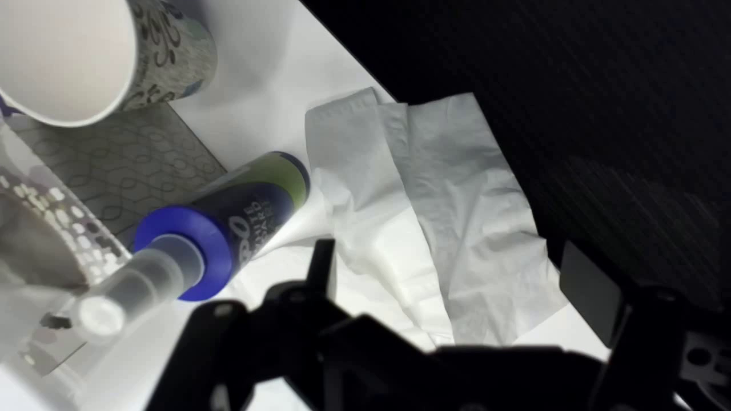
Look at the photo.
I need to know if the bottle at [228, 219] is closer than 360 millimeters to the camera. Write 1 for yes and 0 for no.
1

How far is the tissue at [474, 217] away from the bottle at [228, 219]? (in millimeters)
163 millimeters

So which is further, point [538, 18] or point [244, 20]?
Point [538, 18]

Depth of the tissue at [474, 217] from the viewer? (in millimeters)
288 millimeters

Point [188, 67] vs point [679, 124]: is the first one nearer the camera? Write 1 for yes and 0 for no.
1

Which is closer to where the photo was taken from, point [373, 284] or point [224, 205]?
Point [224, 205]

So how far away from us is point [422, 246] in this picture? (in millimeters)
278 millimeters

